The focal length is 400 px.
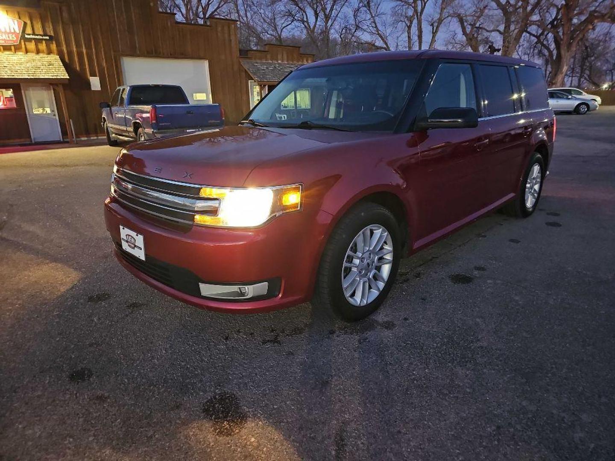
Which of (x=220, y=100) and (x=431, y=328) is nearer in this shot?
(x=431, y=328)

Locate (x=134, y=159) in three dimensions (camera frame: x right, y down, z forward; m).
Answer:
(-1.20, -0.49, 2.78)

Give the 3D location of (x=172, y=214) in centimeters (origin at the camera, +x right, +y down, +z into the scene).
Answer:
(-80, -10, 238)

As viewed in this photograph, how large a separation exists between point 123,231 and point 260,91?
21085mm

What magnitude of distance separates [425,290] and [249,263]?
5.58ft

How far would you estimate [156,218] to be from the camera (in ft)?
8.19

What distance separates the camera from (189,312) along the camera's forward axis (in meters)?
3.00

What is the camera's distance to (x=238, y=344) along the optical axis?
8.57 ft

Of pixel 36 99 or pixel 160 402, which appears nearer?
pixel 160 402

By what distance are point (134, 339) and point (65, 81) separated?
16.4 m

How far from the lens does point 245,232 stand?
2.18 m

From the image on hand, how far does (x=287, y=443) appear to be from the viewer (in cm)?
186

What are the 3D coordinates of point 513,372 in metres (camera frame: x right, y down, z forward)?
(1.18, 0.81, 2.29)

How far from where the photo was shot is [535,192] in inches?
206

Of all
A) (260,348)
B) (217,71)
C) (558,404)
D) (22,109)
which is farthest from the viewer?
(217,71)

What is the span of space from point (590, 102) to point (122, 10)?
94.5 ft

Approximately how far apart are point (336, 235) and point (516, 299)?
164 cm

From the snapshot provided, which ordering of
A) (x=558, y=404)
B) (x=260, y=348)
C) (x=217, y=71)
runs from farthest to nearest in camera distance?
(x=217, y=71), (x=260, y=348), (x=558, y=404)

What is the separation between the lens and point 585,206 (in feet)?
18.8

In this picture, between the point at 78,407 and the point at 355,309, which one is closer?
the point at 78,407

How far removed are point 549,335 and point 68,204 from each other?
6586 millimetres

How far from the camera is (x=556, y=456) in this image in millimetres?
1749

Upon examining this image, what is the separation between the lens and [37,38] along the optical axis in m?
15.4
